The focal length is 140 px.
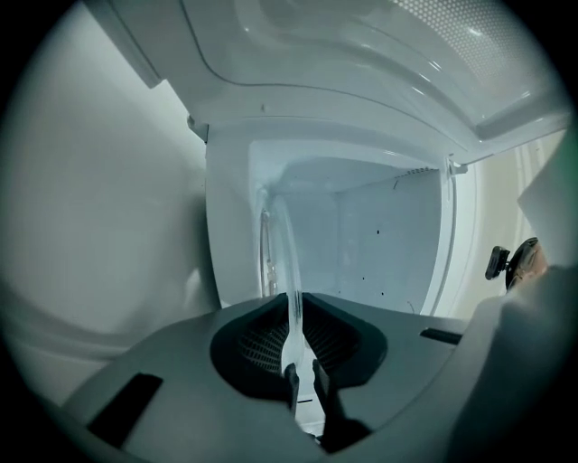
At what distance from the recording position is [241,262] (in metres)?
0.086

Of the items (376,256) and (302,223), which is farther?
(302,223)

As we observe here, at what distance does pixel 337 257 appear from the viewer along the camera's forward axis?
0.338 meters

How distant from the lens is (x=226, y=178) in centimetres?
7.4

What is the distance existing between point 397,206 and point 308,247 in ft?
0.691

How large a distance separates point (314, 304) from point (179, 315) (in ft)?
0.291

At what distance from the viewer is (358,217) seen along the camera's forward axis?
10.43 inches

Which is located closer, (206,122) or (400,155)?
(206,122)

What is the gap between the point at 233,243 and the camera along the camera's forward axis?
0.082 meters

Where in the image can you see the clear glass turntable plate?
(286, 263)

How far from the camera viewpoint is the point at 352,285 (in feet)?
0.974

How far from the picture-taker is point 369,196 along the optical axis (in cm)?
22.8

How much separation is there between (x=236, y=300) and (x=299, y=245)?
0.799 ft

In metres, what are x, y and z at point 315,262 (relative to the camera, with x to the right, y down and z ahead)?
(0.063, 0.084, 0.336)

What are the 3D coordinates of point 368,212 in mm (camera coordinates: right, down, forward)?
(148, -31, 237)

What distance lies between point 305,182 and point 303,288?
10.44 inches

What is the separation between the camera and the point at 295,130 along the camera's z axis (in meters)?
0.073

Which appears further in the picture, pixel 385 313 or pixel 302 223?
pixel 302 223
